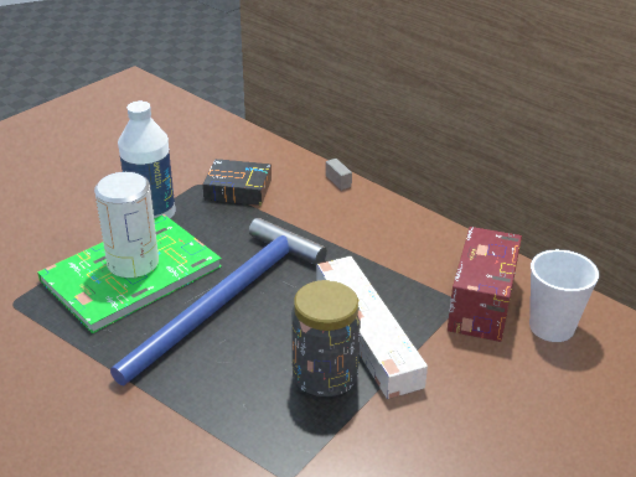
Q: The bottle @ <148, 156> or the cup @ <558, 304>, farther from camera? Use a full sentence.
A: Between the bottle @ <148, 156> and the cup @ <558, 304>, the object deeper in the scene is the bottle.
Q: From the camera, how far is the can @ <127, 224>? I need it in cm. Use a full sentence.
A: Seen from the camera, the can @ <127, 224> lies at a depth of 107.1 cm.
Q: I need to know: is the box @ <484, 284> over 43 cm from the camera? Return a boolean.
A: True
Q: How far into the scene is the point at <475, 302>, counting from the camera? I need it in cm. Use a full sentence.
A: Measured from the camera, the point at <475, 302> is 103.7 cm away.
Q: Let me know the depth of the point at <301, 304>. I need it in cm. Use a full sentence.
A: From the viewpoint of this photo, the point at <301, 304> is 93.8 cm away.
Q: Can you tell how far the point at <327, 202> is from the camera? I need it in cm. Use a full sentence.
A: Relative to the camera, the point at <327, 202> sits at a depth of 129.1 cm.
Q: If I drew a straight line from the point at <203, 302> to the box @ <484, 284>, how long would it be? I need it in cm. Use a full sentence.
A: The 3D distance between the point at <203, 302> and the box @ <484, 284> comes to 33.0 cm.
